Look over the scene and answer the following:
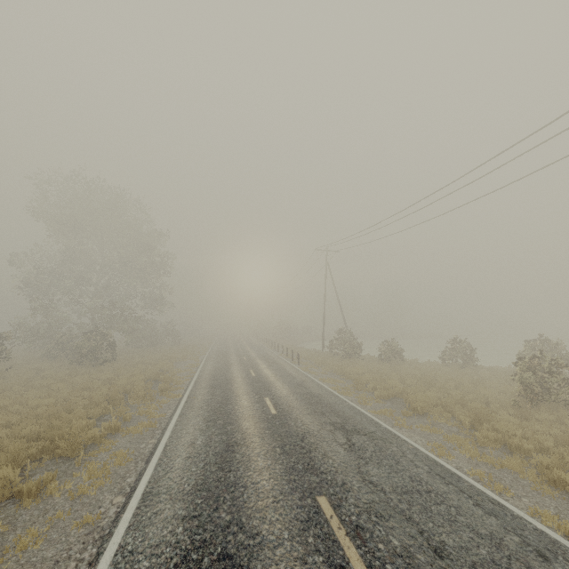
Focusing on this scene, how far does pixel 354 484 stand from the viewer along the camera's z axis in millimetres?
6098

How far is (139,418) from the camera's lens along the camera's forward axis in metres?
11.0

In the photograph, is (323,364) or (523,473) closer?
(523,473)

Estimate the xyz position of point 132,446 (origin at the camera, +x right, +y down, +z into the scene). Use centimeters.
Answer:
(-454, 486, 852)

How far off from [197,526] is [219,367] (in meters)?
16.8

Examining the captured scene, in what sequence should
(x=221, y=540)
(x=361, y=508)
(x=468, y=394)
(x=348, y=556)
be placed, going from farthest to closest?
1. (x=468, y=394)
2. (x=361, y=508)
3. (x=221, y=540)
4. (x=348, y=556)

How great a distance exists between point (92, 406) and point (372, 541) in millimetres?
11938

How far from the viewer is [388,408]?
12.3 meters

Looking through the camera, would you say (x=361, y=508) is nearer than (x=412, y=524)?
No

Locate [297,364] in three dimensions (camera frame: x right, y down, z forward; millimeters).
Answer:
(1089, 6796, 24031)

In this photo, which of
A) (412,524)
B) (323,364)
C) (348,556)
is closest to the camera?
(348,556)

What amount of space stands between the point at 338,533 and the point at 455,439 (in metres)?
6.22

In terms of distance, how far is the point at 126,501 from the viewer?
5.81 meters

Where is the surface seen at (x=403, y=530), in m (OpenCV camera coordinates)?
(2.00, 4.14, 4.79)

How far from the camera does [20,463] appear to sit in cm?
709

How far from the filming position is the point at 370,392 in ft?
49.3

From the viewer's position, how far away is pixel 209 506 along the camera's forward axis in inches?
214

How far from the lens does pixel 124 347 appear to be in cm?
3309

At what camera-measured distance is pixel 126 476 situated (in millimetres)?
6855

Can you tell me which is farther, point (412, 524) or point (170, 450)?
point (170, 450)
